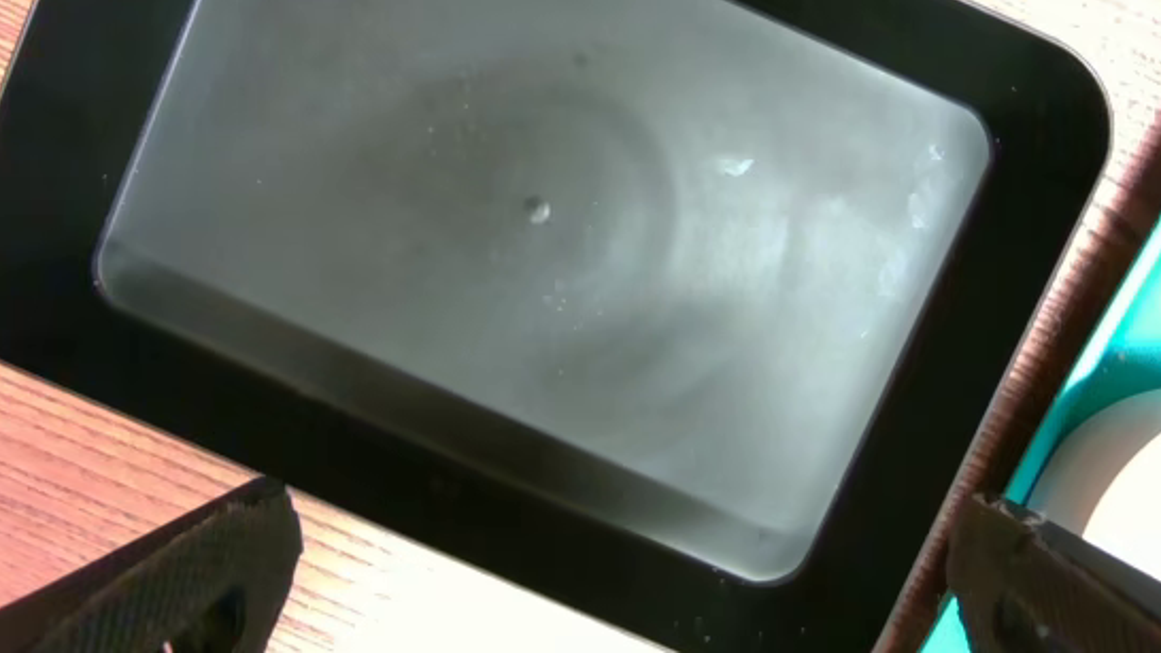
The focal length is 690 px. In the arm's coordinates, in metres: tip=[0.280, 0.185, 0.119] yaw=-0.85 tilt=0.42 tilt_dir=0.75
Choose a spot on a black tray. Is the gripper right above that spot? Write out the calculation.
Black tray: at (35, 311)
Spot straight below the gripper: (627, 362)
Offset right in the image ≈ -0.175 m
Offset up in the image ≈ 0.016 m
Image right, in the arm's axes = (cos(yaw), sin(yaw)) = (cos(-0.85), sin(-0.85)) = (0.660, -0.751)
Image up, in the arm's axes = (-sin(yaw), cos(yaw)) = (0.751, 0.660)
Move = offset right * image right + offset up * image up = -0.175 * (0.660, -0.751) + 0.016 * (0.751, 0.660) = (-0.103, 0.142) m
New position = tip + move = (0.280, 0.185) + (-0.103, 0.142) = (0.177, 0.327) m
Length of the move = sqrt((-0.103)^2 + 0.142^2) = 0.175 m
Lined up (within 0.02 m)? 0.175 >= 0.02, so no
